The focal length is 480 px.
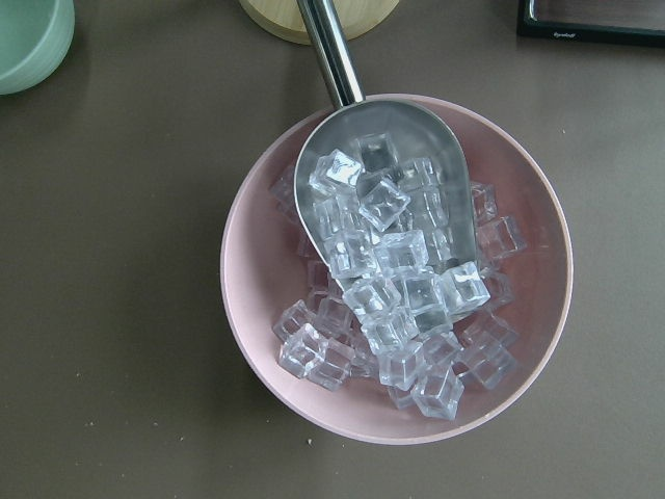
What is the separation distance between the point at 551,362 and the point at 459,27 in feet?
0.884

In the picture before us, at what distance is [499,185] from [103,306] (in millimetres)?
311

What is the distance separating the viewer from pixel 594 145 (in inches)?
14.51

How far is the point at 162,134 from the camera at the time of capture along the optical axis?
15.41 inches

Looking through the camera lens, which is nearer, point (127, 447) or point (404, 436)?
point (404, 436)

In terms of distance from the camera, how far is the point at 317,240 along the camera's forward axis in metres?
0.283

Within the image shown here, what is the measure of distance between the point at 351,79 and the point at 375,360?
16.9cm

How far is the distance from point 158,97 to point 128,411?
25.2 cm

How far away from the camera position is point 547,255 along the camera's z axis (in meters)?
0.289

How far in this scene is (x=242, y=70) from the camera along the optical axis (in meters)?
0.392

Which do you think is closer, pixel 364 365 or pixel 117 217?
pixel 364 365

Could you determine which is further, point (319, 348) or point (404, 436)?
point (319, 348)

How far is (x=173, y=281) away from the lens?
380mm

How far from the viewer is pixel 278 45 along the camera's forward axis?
39.2 centimetres

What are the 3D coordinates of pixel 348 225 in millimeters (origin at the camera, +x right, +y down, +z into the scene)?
(9, -14, 284)

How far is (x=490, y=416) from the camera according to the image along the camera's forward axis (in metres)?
0.264

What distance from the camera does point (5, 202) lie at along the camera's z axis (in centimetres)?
39.5

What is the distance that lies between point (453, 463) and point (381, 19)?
1.135ft

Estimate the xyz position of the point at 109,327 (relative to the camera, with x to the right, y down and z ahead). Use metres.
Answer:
(-0.177, 0.063, 0.380)

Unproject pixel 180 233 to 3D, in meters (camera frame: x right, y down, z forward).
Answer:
(-0.122, -0.012, 0.383)

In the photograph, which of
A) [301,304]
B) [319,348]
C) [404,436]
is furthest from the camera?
[301,304]

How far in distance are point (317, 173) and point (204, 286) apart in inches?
6.00

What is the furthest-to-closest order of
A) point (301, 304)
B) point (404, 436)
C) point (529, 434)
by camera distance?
point (529, 434) > point (301, 304) > point (404, 436)
